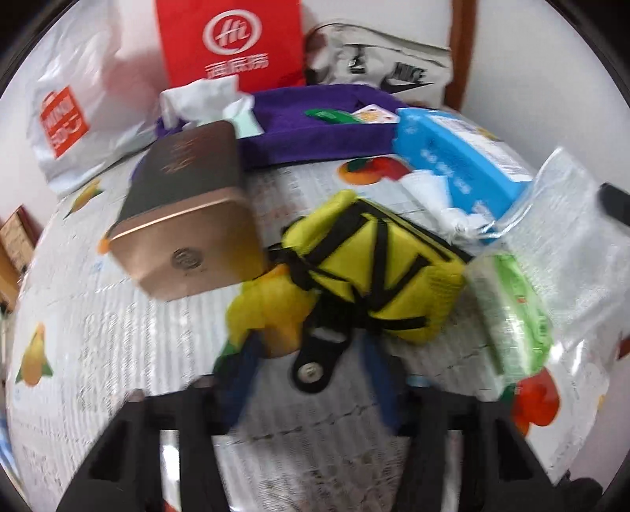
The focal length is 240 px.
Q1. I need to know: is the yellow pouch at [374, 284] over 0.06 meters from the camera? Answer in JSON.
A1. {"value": true}

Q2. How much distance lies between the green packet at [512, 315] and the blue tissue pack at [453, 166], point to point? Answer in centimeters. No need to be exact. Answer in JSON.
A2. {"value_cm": 14}

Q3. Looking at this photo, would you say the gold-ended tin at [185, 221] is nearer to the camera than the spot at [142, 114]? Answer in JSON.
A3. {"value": true}

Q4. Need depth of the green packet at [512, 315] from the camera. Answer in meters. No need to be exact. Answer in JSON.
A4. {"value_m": 0.09}

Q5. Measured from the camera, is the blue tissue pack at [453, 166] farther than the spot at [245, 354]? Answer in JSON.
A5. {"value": true}

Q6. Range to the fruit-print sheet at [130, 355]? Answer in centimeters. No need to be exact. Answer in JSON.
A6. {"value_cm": 11}

